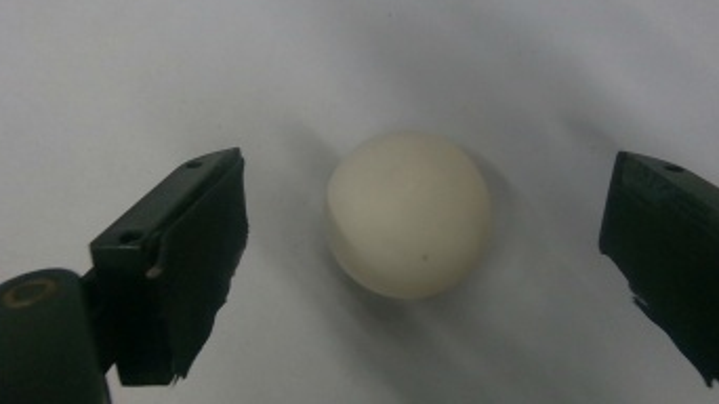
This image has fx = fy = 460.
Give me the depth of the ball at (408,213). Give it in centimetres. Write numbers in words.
Ten centimetres.
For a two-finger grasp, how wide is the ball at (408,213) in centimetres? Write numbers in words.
Four centimetres.
